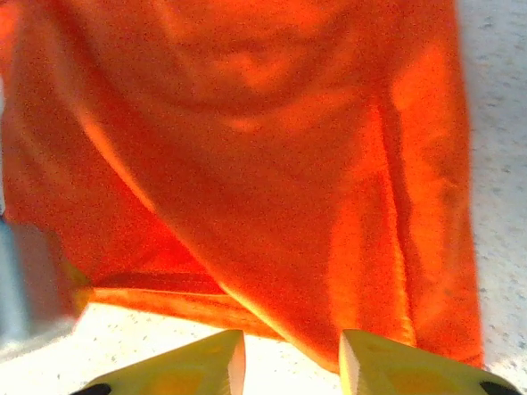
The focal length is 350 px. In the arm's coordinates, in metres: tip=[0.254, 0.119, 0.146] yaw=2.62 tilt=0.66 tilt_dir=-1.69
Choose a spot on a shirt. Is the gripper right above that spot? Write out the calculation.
Shirt: at (267, 160)
Spot straight below the gripper: (350, 302)
Error right in the image ≈ -0.053 m
Error up in the image ≈ 0.093 m
Image right, in the arm's axes = (cos(yaw), sin(yaw)) = (cos(2.62), sin(2.62)) = (-0.867, 0.498)
Image up, in the arm's axes = (-sin(yaw), cos(yaw)) = (-0.498, -0.867)
Move = error right × image right + error up × image up = -0.053 × (-0.867, 0.498) + 0.093 × (-0.498, -0.867) = (0.000, -0.107) m
New position = tip + move = (0.254, 0.119) + (0.000, -0.107) = (0.254, 0.012) m
Length of the move = √(0.000² + (-0.107)²) = 0.107 m
Lined up (within 0.02 m)? 0.107 ≥ 0.02, so no
